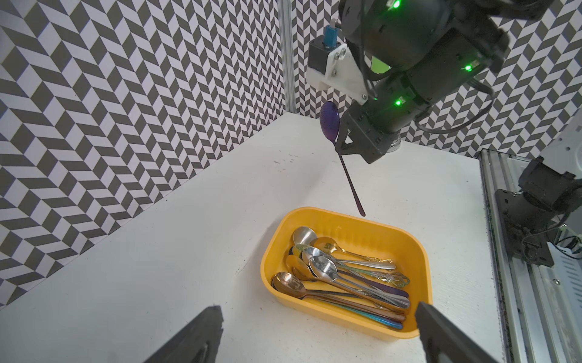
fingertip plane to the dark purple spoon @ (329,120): 258 millimetres.
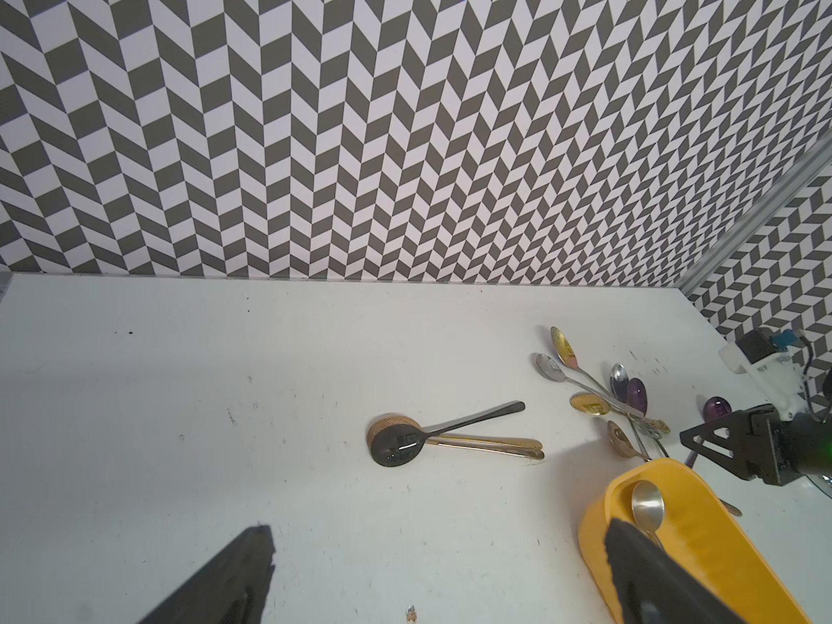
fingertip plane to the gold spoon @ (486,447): 243 millimetres.
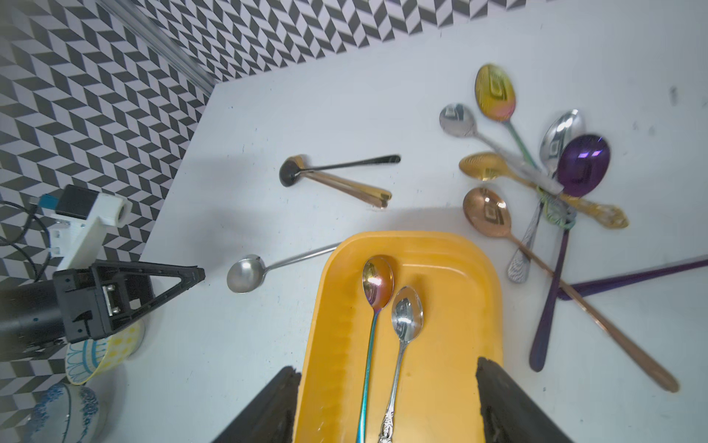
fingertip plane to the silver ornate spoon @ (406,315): 120 millimetres.
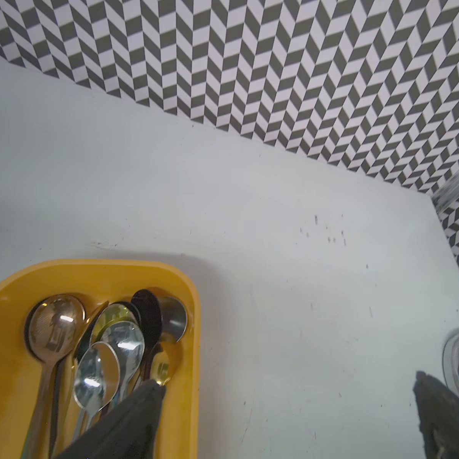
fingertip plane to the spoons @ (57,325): 121 millimetres.
